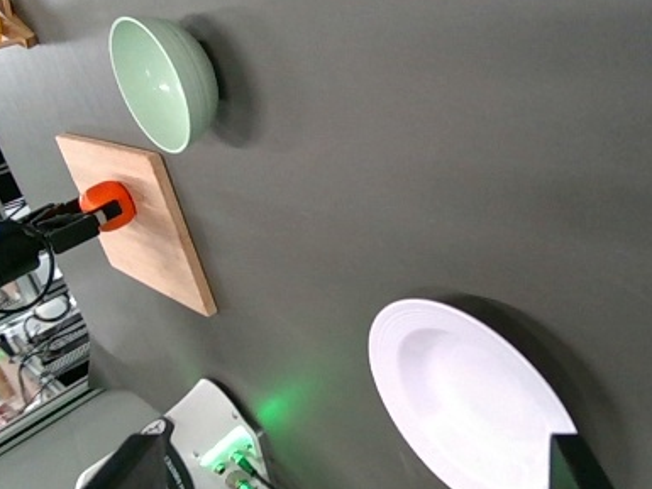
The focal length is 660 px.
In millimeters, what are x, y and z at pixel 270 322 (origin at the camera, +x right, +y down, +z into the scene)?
(-67, 95, 817)

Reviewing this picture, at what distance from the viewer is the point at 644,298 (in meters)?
0.387

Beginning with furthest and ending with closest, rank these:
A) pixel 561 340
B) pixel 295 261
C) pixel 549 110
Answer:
pixel 295 261, pixel 561 340, pixel 549 110

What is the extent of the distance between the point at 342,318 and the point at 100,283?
30.75 inches

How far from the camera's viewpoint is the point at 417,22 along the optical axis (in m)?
0.423

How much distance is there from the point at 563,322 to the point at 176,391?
0.962 metres

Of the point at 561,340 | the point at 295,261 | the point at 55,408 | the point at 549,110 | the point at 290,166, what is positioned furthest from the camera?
the point at 55,408

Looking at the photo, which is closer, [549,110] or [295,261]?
[549,110]

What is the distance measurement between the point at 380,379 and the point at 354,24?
318 mm

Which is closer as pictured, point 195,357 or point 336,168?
point 336,168

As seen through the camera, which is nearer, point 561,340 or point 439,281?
point 561,340

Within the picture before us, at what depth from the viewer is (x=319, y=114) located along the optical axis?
54.8 cm

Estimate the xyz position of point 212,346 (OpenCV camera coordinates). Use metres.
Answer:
(-0.168, 0.152, 1.011)

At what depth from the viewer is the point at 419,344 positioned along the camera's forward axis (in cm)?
55.7

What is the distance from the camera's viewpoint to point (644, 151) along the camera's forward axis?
0.343 m

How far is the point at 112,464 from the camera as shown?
0.139m

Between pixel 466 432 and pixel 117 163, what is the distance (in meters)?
0.595

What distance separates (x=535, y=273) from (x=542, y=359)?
0.251 ft

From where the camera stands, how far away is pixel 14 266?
856 millimetres

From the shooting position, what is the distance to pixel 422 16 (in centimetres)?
41.7

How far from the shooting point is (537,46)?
36.3 centimetres

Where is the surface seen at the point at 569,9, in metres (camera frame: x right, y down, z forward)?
(0.132, -0.127, 0.338)

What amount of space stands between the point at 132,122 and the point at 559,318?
0.603 metres
